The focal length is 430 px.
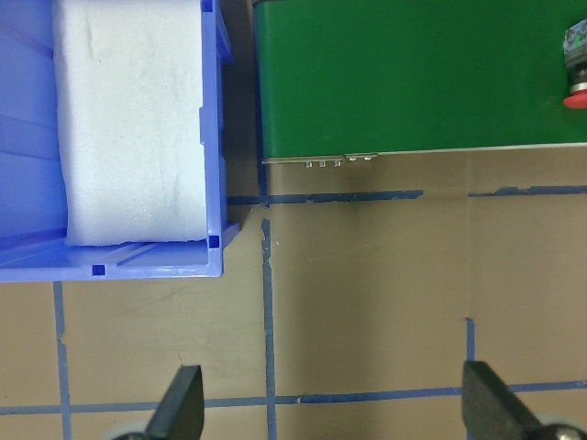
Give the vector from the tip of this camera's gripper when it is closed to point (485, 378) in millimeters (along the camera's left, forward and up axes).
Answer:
(-46, -30, 9)

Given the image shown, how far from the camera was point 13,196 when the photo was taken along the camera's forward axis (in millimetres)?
380

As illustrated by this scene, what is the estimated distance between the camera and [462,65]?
41.2cm

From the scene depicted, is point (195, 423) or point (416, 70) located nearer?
point (195, 423)

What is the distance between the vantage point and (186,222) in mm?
452

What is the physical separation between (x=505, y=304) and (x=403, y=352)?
13.5cm

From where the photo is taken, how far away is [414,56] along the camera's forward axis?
41.0cm

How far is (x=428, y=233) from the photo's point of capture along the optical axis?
495 millimetres

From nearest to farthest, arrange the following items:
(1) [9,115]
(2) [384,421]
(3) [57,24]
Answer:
(1) [9,115], (3) [57,24], (2) [384,421]

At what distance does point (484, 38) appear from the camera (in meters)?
0.411

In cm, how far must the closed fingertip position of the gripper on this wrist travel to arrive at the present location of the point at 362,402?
38.7

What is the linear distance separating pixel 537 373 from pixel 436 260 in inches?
7.43

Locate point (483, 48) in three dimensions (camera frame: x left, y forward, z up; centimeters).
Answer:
(-18.2, 41.2, 16.8)

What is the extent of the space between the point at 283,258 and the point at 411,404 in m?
0.233

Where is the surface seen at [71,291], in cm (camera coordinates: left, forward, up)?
(25.5, 48.5, -7.9)

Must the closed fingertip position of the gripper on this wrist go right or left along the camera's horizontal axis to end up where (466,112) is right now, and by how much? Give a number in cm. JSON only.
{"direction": "right", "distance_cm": 15.4}

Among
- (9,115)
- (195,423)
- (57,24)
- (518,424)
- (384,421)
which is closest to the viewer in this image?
(518,424)

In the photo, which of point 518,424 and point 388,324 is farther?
point 388,324

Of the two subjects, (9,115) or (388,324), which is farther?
(388,324)

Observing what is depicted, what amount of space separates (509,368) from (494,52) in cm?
36.1

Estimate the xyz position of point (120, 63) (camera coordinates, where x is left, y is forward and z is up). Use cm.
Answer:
(18.1, 44.0, 16.4)

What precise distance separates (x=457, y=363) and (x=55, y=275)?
43.8 centimetres

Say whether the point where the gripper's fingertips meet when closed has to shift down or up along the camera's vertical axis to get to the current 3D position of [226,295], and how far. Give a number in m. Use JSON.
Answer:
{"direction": "down", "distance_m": 0.028}

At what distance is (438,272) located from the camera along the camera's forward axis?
0.499 metres

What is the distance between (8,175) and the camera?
374 mm

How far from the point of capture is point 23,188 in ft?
1.288

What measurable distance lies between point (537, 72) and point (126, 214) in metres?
0.439
